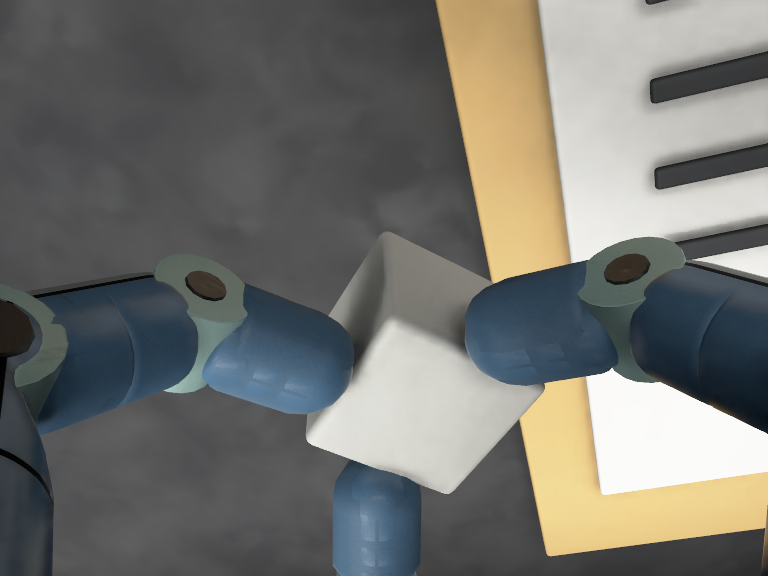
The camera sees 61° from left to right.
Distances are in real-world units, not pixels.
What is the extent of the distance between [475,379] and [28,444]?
0.073 m

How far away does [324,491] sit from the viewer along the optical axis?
34.3cm

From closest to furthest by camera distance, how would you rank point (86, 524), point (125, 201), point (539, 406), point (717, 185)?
point (717, 185) → point (125, 201) → point (539, 406) → point (86, 524)

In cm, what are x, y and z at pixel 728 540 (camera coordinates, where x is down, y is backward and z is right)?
(13.6, -35.1, 18.6)

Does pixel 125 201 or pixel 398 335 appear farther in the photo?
pixel 125 201

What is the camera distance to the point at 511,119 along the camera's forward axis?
22.0cm

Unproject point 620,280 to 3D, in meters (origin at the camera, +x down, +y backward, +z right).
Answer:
(-0.001, -0.095, 0.034)

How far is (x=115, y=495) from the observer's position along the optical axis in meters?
0.351

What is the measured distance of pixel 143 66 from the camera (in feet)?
0.772

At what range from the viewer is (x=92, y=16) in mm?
227

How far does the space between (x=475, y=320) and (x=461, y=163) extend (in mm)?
152

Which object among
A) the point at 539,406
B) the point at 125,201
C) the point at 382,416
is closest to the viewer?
the point at 382,416

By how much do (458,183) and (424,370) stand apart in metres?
0.151

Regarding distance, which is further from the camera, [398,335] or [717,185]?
[717,185]

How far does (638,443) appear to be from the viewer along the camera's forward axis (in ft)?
0.936

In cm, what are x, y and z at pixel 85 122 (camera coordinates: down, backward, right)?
(-6.3, -24.7, -11.3)

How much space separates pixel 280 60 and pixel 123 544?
11.37 inches

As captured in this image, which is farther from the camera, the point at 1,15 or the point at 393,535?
the point at 1,15

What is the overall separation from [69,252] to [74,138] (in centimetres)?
5.2

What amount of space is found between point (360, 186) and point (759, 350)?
7.65 inches

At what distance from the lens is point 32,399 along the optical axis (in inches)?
2.88

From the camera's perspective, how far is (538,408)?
11.17 inches

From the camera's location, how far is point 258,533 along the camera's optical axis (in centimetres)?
36.2
